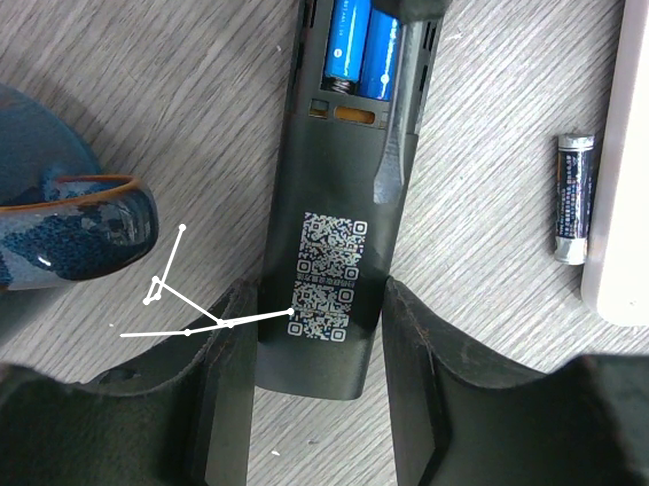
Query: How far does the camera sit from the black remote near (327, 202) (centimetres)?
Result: 13.0
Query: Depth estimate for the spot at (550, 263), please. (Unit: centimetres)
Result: 15.6
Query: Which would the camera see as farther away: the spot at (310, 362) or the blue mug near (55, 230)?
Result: spot at (310, 362)
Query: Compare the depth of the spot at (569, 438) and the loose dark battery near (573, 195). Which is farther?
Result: loose dark battery near (573, 195)
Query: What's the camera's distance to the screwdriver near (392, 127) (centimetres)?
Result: 12.4
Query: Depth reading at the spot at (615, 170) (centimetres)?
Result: 13.4
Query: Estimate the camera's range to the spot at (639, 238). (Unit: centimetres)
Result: 13.6
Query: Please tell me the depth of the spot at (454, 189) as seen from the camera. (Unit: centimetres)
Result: 14.6
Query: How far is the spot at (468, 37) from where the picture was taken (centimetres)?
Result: 13.1
